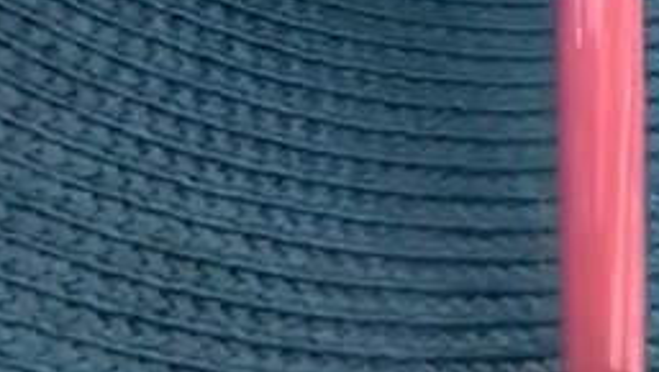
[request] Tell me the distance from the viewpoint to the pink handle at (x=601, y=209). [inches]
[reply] 3.8
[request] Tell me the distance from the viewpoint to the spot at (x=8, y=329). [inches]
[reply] 4.2
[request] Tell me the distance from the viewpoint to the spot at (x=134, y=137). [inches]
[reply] 4.6
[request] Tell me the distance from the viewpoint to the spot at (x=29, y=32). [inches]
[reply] 4.7
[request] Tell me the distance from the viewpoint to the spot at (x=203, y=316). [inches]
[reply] 4.4
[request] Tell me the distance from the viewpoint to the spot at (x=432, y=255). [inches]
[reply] 4.6
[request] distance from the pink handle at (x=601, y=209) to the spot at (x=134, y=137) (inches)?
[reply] 2.4
